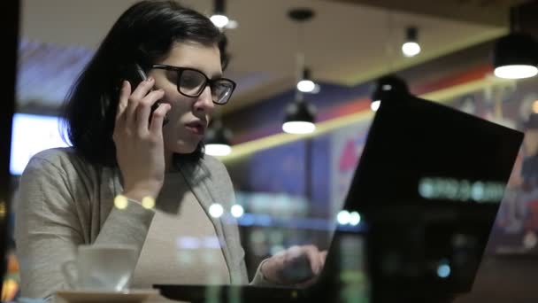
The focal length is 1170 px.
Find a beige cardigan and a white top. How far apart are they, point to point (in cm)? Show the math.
Beige cardigan: pixel (94, 219), depth: about 191.0 cm
White top: pixel (180, 242), depth: about 201.8 cm
Difference in the image plane: about 14.0 cm
Depth difference = 201.8 - 191.0 = 10.8 cm
Distance = sqrt(difference in the image plane^2 + depth difference^2) = sqrt(14.0^2 + 10.8^2) = 17.7 cm
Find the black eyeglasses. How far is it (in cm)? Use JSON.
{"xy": [199, 83], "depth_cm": 198.6}
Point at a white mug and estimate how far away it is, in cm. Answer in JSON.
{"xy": [101, 268], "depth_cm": 155.8}
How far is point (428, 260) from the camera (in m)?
1.689
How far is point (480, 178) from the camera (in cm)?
180.3
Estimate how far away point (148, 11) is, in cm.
205.7
